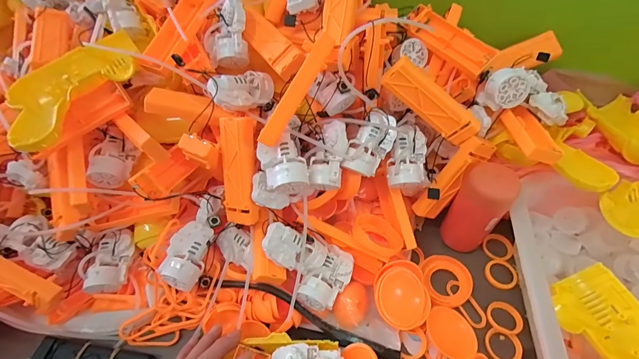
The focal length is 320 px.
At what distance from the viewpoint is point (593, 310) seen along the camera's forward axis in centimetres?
30.4

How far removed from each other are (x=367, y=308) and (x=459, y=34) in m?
0.32

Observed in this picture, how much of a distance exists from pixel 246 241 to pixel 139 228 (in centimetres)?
12.9

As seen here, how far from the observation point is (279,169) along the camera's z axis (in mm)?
308

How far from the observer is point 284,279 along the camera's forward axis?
0.34 metres

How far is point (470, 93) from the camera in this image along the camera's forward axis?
0.35 meters

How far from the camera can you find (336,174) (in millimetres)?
322

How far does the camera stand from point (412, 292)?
337 millimetres

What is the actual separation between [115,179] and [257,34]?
21.9 centimetres

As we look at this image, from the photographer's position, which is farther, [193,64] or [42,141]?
[193,64]

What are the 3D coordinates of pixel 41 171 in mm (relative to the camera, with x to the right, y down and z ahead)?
(-313, -9, 363)

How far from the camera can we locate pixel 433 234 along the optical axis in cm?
42.2

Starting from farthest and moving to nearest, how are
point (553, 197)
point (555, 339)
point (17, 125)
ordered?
point (553, 197) → point (17, 125) → point (555, 339)

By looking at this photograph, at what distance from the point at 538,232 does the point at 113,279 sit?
0.47 metres

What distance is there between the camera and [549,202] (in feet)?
1.21

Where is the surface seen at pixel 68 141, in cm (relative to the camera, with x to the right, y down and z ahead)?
(-26.1, -4.0, 33.5)

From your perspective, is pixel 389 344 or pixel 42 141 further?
pixel 389 344

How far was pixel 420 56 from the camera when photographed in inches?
14.54

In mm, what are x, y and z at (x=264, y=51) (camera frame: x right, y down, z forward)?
(-58, -136, 343)

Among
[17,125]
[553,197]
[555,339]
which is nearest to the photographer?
[555,339]

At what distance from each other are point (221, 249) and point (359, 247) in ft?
0.52

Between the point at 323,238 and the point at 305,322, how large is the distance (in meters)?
0.09
